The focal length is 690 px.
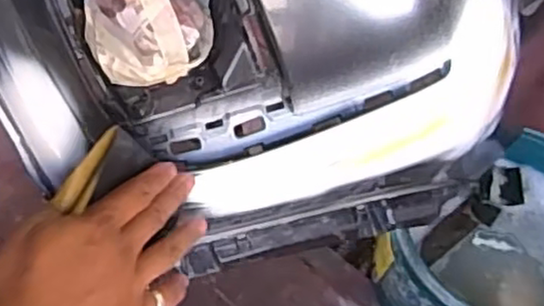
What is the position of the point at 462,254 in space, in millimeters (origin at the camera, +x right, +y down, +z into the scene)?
(292, 160, 1161)

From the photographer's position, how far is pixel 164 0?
46.3 cm

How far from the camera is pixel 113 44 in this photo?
1.582 feet

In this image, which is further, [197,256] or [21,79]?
[197,256]

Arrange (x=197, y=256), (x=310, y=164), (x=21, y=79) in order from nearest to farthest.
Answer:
(x=21, y=79)
(x=310, y=164)
(x=197, y=256)

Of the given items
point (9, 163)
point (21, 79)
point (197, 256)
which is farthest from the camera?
point (9, 163)

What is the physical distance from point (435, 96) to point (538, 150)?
66.3 cm

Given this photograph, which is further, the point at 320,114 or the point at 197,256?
the point at 197,256

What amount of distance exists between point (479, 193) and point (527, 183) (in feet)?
0.251

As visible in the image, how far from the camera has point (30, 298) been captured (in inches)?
15.99

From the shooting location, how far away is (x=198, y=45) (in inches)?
19.26

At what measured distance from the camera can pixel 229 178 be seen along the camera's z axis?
1.843 feet

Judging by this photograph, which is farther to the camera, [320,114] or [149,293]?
[320,114]

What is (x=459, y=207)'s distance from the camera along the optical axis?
116.2 centimetres

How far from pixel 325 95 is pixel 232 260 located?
0.223 meters

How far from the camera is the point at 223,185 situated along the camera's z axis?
565mm

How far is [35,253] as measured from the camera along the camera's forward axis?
420 millimetres

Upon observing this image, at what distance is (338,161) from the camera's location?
0.577 meters

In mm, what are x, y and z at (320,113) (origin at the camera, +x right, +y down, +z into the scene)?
(37, -32, 576)

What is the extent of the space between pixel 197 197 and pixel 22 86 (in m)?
0.170

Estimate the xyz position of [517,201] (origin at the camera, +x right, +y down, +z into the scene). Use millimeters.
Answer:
(378, 77, 1180)

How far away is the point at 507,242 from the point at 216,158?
0.730 meters

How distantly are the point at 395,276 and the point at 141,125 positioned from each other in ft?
2.340
